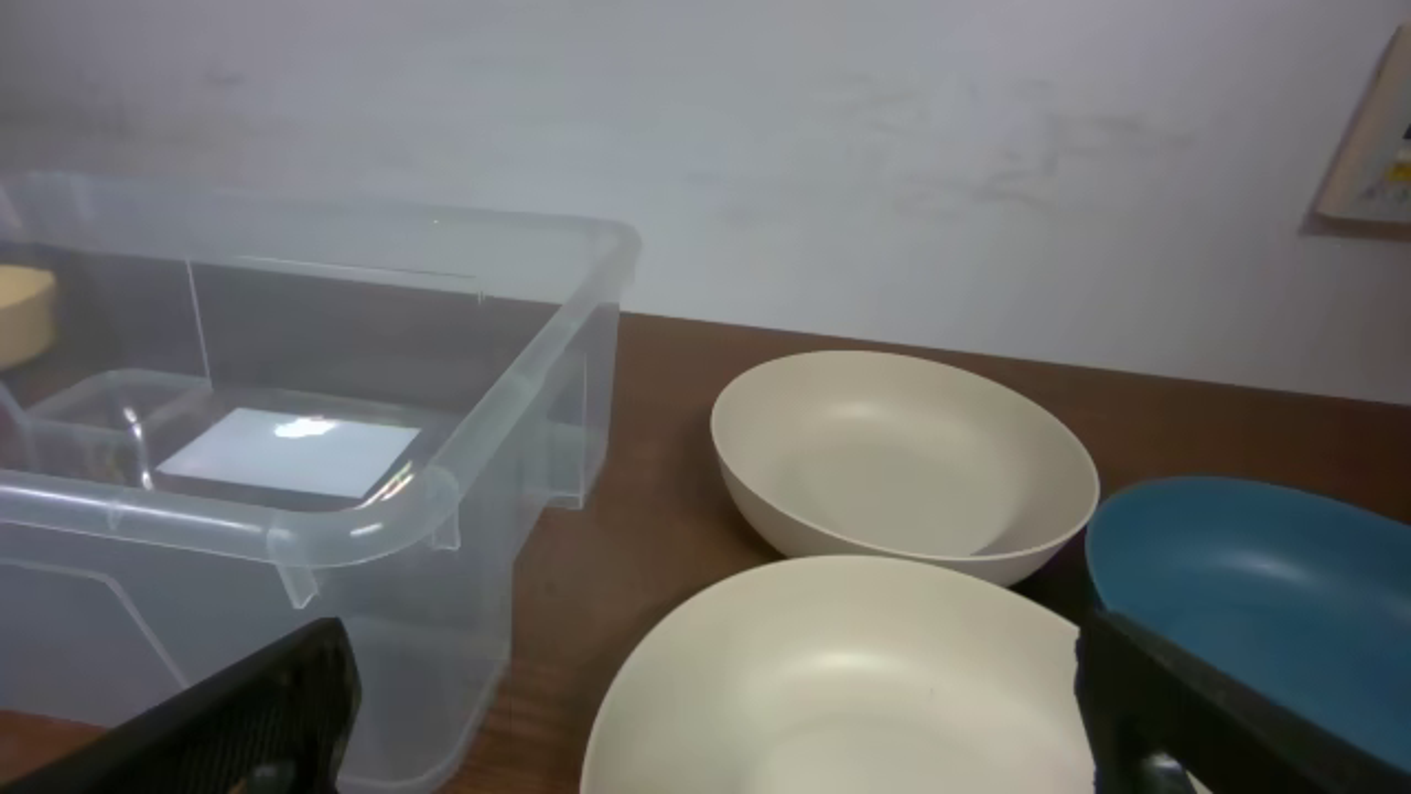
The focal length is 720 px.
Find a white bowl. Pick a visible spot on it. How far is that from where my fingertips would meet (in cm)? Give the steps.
Where the fingertips would meet: at (697, 657), depth ≈ 9.5 cm
White bowl: at (894, 459), depth ≈ 44.8 cm
Ahead = object depth - fingertip depth = 44.8 - 9.5 = 35.3 cm
Right of the fingertips ≈ 12.2 cm
Down from the fingertips ≈ 0.6 cm
Straight-line distance = √(ahead² + right² + down²) = √(35.3² + 12.2² + 0.6²) = 37.4 cm
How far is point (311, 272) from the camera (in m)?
0.43
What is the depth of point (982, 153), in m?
0.54
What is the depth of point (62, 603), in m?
0.22
